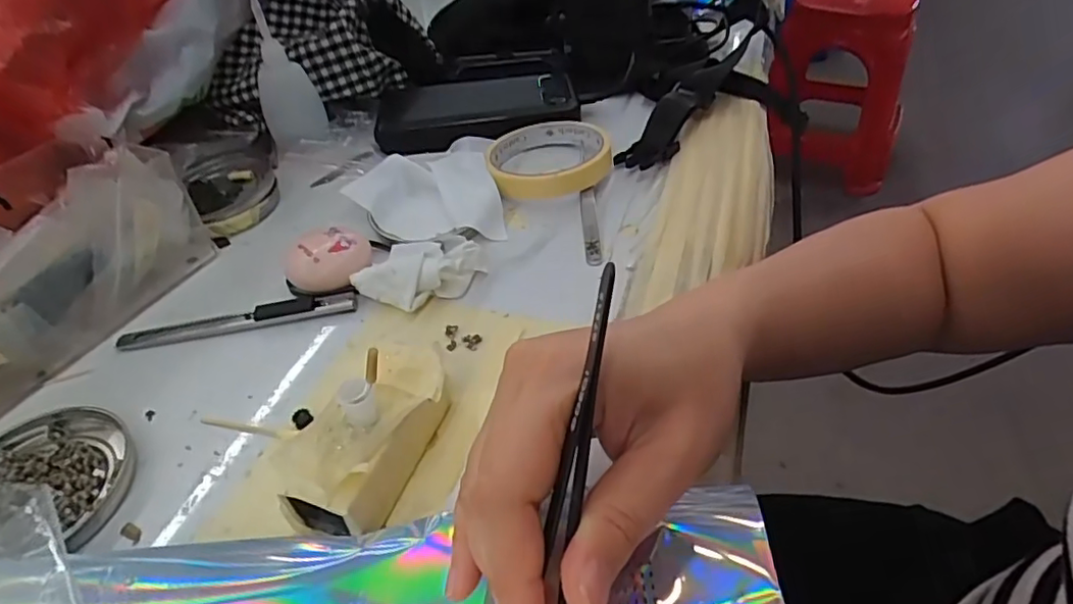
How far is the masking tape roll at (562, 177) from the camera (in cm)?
41.8
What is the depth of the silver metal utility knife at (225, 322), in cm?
33.0
